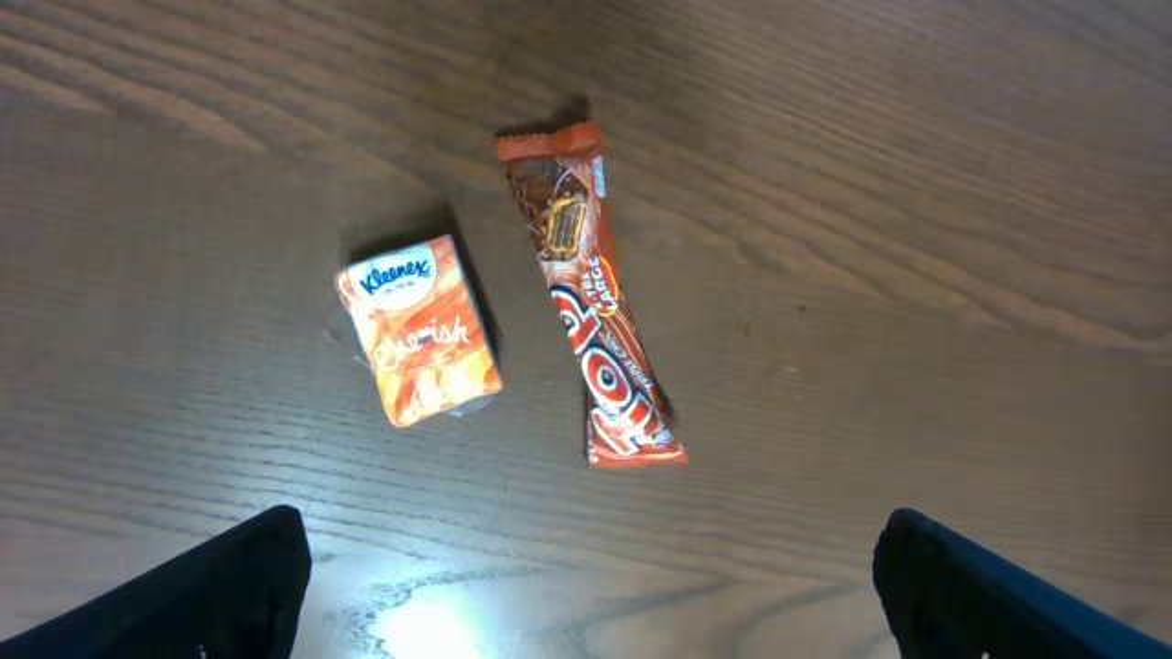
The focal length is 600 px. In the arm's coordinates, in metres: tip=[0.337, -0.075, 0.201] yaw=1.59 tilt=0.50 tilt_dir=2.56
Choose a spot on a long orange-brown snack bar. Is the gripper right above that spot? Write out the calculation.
Long orange-brown snack bar: at (552, 162)
Where the gripper would land: (470, 388)
Gap right in the picture ≈ 0.038 m
Gap up in the picture ≈ 0.104 m
Picture right, in the arm's axes = (cos(yaw), sin(yaw)) = (cos(1.59), sin(1.59)) = (-0.019, 1.000)
Picture up, in the arm's axes = (-sin(yaw), cos(yaw)) = (-1.000, -0.019)
Move = gap right × picture right + gap up × picture up = 0.038 × (-0.019, 1.000) + 0.104 × (-1.000, -0.019) = (-0.105, 0.036) m
Target = tip + move = (0.337, -0.075) + (-0.105, 0.036) = (0.232, -0.039) m
Distance to move = √((-0.105)² + 0.036²) = 0.111 m
Lined up (within 0.02 m)? 0.111 ≥ 0.02, so no
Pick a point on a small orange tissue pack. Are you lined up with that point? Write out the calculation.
Small orange tissue pack: at (405, 293)
Where the gripper would land: (470, 388)
Gap right in the picture ≈ -0.027 m
Gap up in the picture ≈ 0.042 m
Picture right, in the arm's axes = (cos(yaw), sin(yaw)) = (cos(1.59), sin(1.59)) = (-0.019, 1.000)
Picture up, in the arm's axes = (-sin(yaw), cos(yaw)) = (-1.000, -0.019)
Move = gap right × picture right + gap up × picture up = -0.027 × (-0.019, 1.000) + 0.042 × (-1.000, -0.019) = (-0.041, -0.028) m
Target = tip + move = (0.337, -0.075) + (-0.041, -0.028) = (0.296, -0.103) m
Distance to move = √((-0.041)² + (-0.028)²) = 0.050 m
Lined up (within 0.02 m)? 0.050 ≥ 0.02, so no
